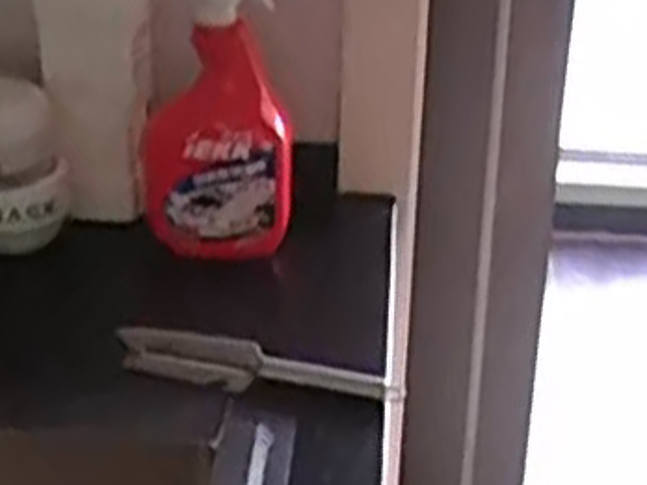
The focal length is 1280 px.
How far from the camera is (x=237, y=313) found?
106.7 cm

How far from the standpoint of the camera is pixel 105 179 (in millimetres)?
1041

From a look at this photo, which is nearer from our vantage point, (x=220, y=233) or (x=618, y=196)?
(x=220, y=233)

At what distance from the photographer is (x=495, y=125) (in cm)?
144.3

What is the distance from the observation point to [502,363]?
1.566m

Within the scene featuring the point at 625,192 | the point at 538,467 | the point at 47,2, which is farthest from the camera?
the point at 538,467

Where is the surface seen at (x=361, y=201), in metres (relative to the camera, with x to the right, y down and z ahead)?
(0.032, -0.034, 1.059)

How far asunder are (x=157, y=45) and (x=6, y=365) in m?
0.282

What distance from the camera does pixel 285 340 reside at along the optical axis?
3.494 ft

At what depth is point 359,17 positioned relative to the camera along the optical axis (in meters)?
1.042

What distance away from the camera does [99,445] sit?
84.6 cm

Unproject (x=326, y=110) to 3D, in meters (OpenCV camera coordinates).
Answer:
(0.002, -0.115, 1.113)

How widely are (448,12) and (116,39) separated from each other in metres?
0.528

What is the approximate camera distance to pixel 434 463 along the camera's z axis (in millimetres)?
1576

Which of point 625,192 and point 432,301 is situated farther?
point 625,192

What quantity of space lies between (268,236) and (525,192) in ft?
1.735

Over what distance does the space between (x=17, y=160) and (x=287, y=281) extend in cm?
23.3

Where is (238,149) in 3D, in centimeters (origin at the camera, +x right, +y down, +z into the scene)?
(-6.4, -7.1, 97.6)

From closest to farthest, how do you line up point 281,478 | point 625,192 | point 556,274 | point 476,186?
point 281,478 < point 476,186 < point 625,192 < point 556,274

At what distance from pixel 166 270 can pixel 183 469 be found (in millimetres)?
256

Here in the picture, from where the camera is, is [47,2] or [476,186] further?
[476,186]

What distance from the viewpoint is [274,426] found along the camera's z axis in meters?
0.846

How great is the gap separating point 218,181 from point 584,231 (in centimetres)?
135.8
